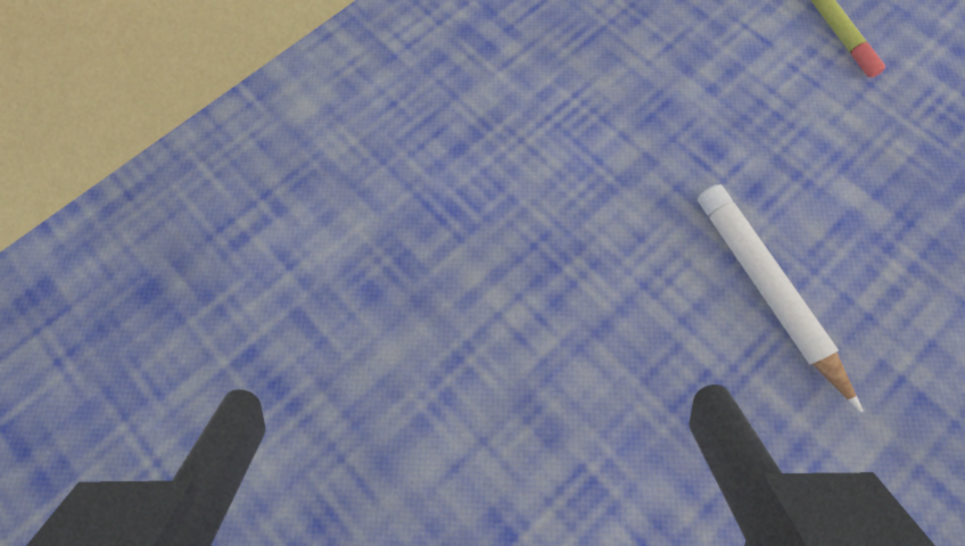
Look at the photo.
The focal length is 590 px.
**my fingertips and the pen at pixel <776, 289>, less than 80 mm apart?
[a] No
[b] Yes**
[a] No

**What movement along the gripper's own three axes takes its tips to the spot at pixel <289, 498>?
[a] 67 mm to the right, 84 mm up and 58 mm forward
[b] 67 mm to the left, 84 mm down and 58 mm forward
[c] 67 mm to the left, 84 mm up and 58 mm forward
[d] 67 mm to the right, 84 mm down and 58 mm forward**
[b] 67 mm to the left, 84 mm down and 58 mm forward

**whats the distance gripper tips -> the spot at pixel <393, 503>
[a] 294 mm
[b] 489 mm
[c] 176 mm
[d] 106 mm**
[d] 106 mm

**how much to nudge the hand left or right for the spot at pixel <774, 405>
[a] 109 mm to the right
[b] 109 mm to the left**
[a] 109 mm to the right

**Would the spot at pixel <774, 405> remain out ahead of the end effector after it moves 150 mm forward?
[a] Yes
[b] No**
[b] No

